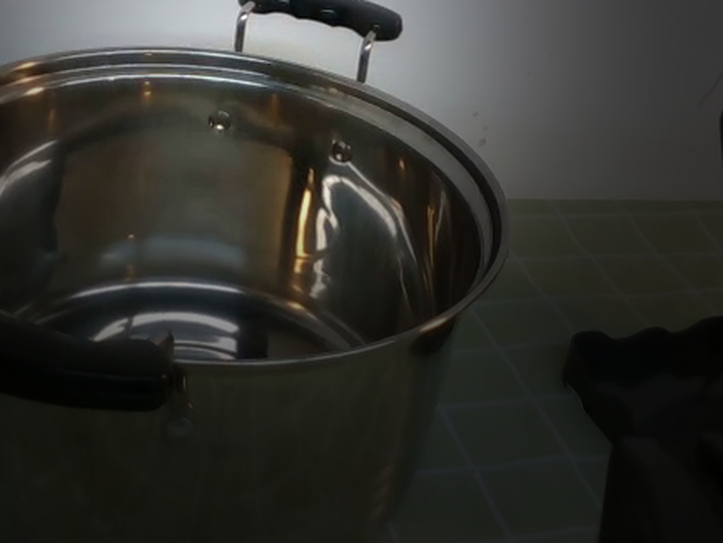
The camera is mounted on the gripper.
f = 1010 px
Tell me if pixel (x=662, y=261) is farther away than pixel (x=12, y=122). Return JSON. {"value": true}
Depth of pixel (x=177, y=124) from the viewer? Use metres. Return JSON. {"value_m": 0.490}
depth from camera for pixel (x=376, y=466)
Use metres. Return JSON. {"value_m": 0.365}
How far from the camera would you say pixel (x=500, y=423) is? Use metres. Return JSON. {"value_m": 0.495}
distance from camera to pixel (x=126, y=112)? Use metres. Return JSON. {"value_m": 0.476}
